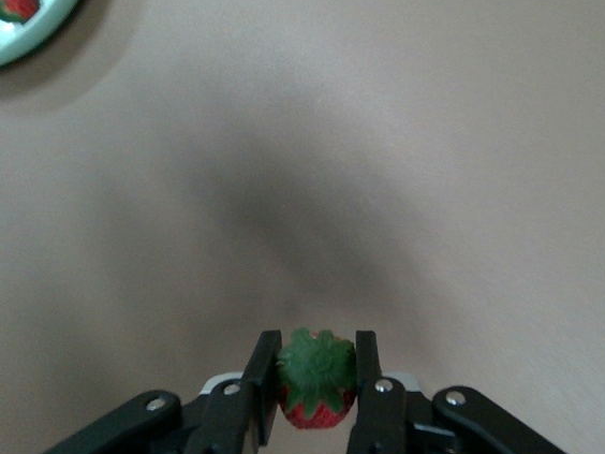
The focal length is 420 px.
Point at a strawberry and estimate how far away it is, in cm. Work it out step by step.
Position in the image: (316, 385)
Opposite edges: (316, 332), (316, 428)
Size in pixels = 428 - 332 = 96 px
Physical size ~ 3.1 cm
Depth = focal length * physical size / size in pixels = 420 * 3.1 / 96 = 13.6 cm
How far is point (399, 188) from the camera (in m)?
0.237
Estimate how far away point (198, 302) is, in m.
0.248
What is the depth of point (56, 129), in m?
0.307
